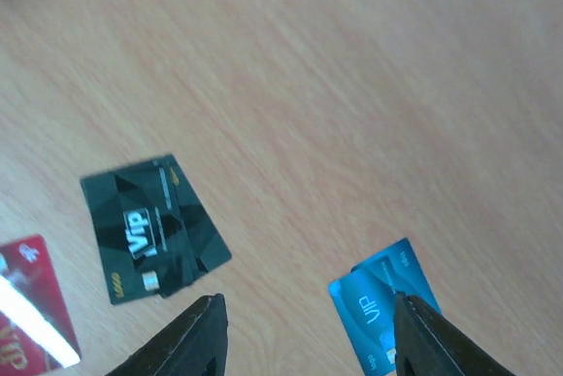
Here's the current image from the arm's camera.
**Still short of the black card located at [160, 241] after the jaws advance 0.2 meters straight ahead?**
Nope.

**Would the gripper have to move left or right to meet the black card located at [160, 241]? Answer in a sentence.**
I'm going with left.

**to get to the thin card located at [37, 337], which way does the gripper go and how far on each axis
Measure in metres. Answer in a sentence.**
The move is 0.171 meters to the left, 0.120 meters down and 0.097 meters forward.

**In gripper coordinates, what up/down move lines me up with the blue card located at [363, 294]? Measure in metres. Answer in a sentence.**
The TCP, moving up or down in the tool frame to center on the blue card located at [363, 294], needs to go 0.134 meters down.

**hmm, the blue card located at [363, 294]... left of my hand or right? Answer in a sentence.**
That's right.

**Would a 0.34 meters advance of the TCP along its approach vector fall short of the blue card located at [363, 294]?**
Nope.

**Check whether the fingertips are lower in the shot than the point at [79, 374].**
Nope.

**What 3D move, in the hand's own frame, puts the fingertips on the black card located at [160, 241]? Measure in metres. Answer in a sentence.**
The TCP reaches the black card located at [160, 241] after a tool-frame translation of 0.101 meters to the left, 0.077 meters down and 0.141 meters forward.

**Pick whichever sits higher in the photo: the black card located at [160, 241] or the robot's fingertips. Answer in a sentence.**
In the photo, the black card located at [160, 241] appears higher than the robot's fingertips.

